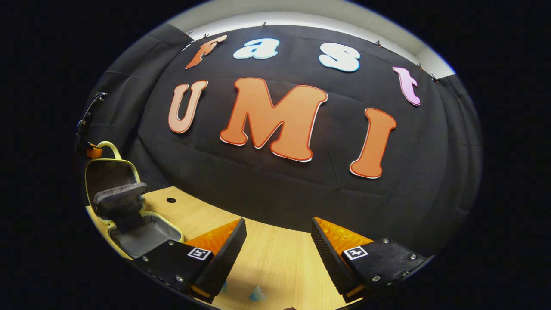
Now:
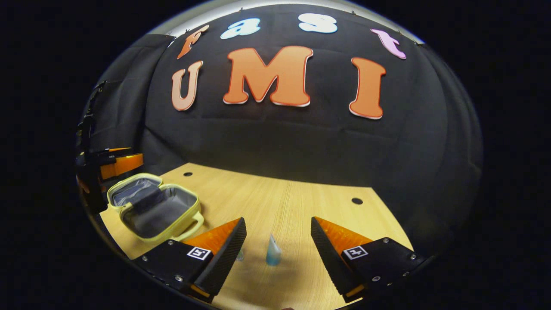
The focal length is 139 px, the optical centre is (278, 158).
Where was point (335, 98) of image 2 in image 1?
[338, 155]
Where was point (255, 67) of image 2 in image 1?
[261, 105]
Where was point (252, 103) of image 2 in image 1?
[249, 148]
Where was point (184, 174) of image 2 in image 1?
[167, 199]
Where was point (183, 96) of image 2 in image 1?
[180, 117]
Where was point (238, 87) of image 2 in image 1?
[238, 125]
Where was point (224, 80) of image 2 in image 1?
[225, 112]
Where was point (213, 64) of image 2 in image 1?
[218, 88]
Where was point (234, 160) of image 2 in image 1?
[220, 198]
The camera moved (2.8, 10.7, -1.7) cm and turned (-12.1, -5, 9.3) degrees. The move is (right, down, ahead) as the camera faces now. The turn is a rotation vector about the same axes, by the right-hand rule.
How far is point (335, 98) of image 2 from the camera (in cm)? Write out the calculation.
In image 1: (338, 155)
Lens distortion: too large to triangulate
Estimated depth ≈ 43.8 cm
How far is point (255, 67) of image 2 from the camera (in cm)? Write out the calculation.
In image 1: (261, 105)
Lens distortion: too large to triangulate
Estimated depth ≈ 43.5 cm
